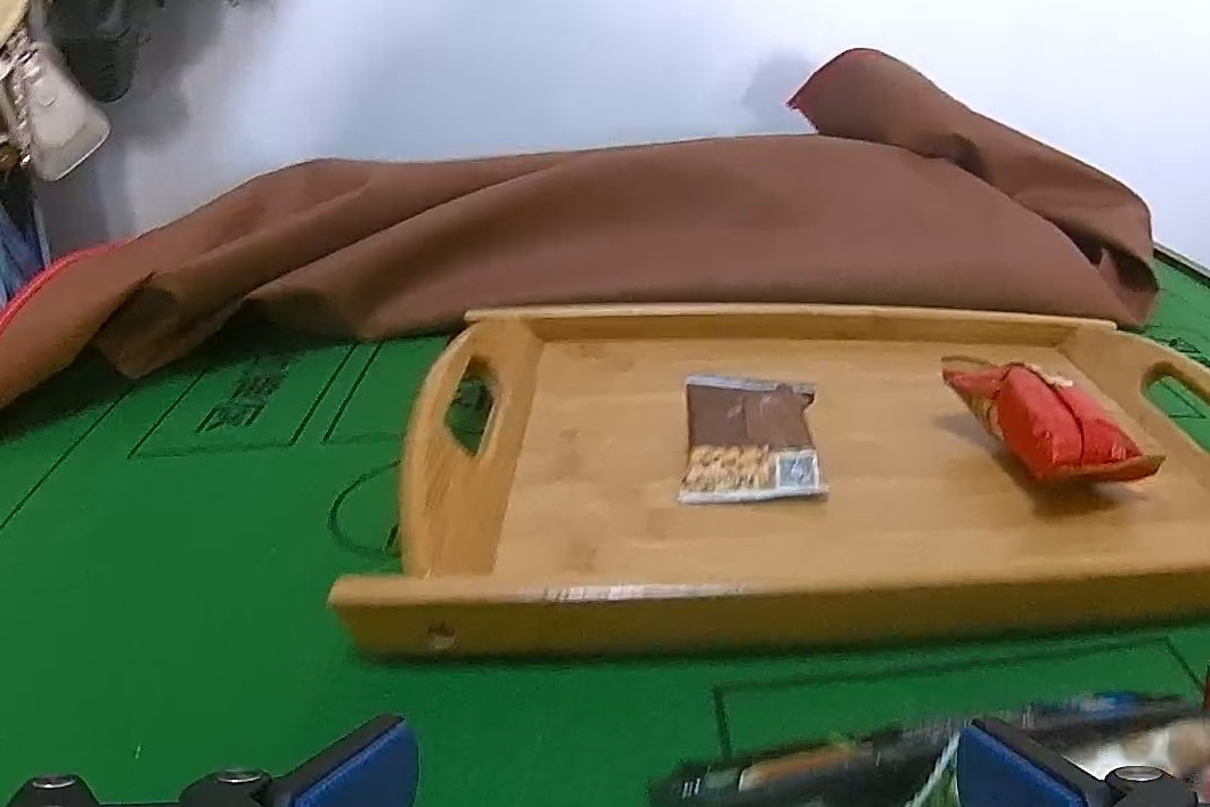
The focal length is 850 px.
If the dark bar and the brown snack packet at (751, 438) were towed in a line straight toward the camera, would the brown snack packet at (751, 438) be in front?
Options: no | yes
Answer:
no
If you faced the camera, which of your ears, left or right, would be nearer to the dark bar?
Options: right | left
Answer:
left
Which fits the blank to make this false, closer to or farther from: 'the brown snack packet at (751, 438) is ___ the camera than the dark bar'?
Options: closer to | farther from
Answer:
closer to
In which direction, leftward or rightward from the camera, would a sideways sweep of the brown snack packet at (751, 438) bring it into contact with the red snack packet at (1047, 426)?
Options: rightward | leftward
Answer:
rightward
